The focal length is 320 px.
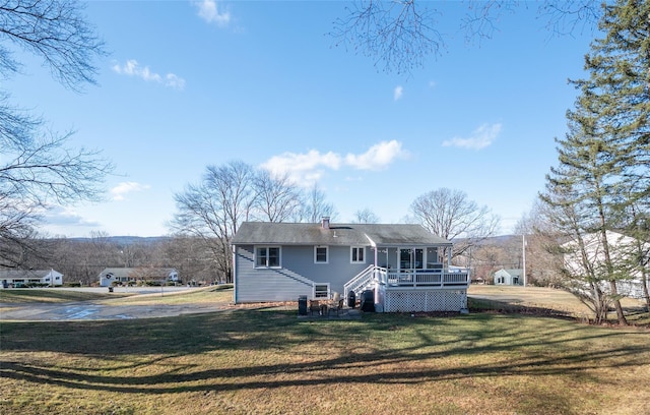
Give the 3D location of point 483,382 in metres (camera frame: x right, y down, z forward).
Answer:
(3.15, 3.47, 6.42)

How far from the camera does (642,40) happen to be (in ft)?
32.5

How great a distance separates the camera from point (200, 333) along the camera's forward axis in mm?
10258

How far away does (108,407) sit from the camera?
518cm

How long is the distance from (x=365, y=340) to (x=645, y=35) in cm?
1289

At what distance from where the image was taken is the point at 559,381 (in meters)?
6.53

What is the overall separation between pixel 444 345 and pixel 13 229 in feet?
40.0

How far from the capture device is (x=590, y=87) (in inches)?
501

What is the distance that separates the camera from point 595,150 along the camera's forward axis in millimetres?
11844

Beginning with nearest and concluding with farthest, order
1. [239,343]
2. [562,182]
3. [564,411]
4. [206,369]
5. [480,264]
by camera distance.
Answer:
[564,411] → [206,369] → [239,343] → [562,182] → [480,264]

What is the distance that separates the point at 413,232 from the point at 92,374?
18.0 m

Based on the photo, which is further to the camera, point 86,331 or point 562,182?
point 562,182

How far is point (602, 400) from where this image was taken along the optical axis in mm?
5750

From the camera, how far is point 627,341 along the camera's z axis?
9.75 metres

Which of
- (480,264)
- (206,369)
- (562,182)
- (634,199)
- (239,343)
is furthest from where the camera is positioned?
(480,264)

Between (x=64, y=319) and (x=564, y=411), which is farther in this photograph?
(x=64, y=319)

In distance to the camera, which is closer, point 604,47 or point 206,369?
point 206,369

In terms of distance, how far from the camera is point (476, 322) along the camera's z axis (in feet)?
40.9

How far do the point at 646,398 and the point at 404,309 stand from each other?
410 inches

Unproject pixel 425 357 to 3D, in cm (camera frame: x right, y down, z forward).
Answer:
(246, 368, 796)

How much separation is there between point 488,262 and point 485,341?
61340mm

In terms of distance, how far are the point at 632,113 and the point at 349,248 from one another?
13.6 m

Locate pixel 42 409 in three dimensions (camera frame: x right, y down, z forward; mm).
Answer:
(-4340, 3093, 4969)
